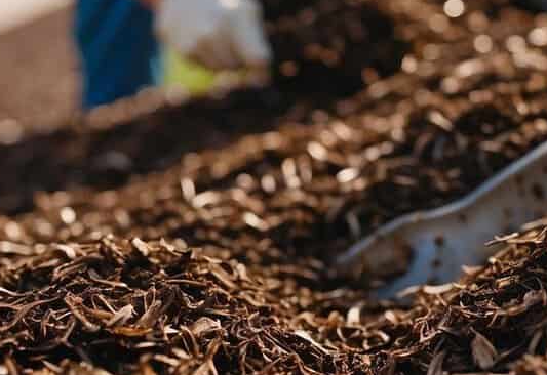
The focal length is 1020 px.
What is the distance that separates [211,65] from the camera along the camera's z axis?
2714 millimetres

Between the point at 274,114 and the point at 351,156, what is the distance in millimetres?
518

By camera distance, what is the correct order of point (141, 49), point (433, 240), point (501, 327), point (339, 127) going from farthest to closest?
point (141, 49) → point (339, 127) → point (433, 240) → point (501, 327)

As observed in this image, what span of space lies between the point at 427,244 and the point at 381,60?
0.88m

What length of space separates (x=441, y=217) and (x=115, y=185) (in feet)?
3.13

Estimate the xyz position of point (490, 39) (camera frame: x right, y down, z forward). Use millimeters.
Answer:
(546, -374, 2534)

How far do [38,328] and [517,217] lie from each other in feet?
2.88

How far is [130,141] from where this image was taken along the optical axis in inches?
106

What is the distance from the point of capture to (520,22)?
8.79ft

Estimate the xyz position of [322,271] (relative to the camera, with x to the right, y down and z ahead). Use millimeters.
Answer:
(90, 150, 1853)

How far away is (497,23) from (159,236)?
124cm

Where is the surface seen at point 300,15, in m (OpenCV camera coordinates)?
(0.07, -0.45, 2.69)

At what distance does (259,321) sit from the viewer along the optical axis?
153cm

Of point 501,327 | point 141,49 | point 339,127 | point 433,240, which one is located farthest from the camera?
point 141,49

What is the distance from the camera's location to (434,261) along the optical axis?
72.0 inches

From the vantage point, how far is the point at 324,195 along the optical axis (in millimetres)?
2040

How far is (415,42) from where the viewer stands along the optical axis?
2623 mm

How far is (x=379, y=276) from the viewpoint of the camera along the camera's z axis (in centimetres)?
184

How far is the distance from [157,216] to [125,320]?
0.65 meters

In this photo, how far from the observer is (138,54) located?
3.45 metres

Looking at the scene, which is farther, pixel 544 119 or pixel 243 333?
pixel 544 119

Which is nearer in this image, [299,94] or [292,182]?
[292,182]
